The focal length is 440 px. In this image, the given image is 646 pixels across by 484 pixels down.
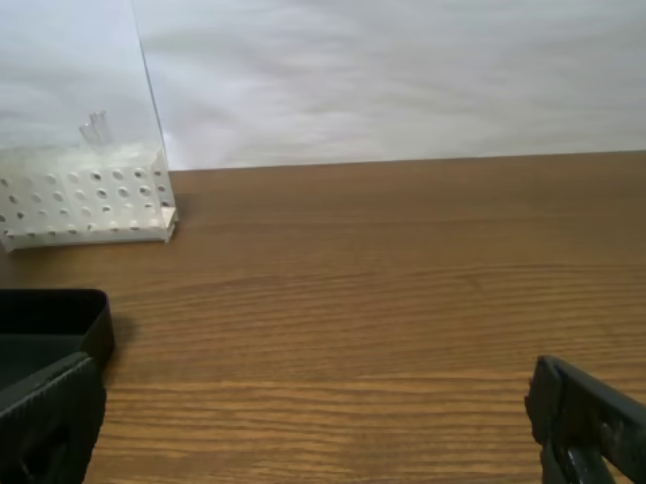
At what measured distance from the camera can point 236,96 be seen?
0.577 metres

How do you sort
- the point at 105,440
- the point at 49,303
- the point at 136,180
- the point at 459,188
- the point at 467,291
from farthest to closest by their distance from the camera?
the point at 459,188 > the point at 136,180 > the point at 467,291 > the point at 49,303 > the point at 105,440

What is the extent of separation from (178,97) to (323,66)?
194 mm

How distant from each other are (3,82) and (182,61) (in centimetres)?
23.7

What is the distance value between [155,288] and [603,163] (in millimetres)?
579

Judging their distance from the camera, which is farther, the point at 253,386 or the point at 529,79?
the point at 529,79

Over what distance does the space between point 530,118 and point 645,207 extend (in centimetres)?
18.4

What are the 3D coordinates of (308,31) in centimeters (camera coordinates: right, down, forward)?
(-1.7, -25.6, 53.7)

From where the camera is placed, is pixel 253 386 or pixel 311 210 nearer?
pixel 253 386

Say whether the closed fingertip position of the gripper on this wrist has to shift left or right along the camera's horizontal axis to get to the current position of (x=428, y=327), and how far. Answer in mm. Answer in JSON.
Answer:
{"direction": "right", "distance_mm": 84}

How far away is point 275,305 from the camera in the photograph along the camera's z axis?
0.374 m

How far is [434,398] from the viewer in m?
0.291

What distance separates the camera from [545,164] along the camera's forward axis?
0.594 m

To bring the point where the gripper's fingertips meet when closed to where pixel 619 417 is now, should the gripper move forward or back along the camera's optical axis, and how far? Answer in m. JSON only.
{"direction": "back", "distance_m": 0.026}

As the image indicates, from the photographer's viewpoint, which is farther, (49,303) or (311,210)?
(311,210)

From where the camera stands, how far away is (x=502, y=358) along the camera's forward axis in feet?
1.043

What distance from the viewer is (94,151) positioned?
0.447 metres

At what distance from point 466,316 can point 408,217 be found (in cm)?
16.3

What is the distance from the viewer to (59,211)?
0.450 metres

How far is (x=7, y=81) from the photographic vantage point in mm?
558

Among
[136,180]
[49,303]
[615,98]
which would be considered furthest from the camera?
[615,98]

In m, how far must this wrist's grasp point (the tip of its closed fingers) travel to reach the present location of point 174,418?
0.224

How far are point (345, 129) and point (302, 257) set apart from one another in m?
0.244

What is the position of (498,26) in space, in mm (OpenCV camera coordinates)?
(211, -260, 534)

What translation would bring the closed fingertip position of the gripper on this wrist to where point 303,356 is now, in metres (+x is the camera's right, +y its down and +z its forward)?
(-0.013, 0.054, 0.225)

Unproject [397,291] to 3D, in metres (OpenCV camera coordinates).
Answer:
(0.065, 0.043, 0.386)

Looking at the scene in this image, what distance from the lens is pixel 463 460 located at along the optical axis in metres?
0.254
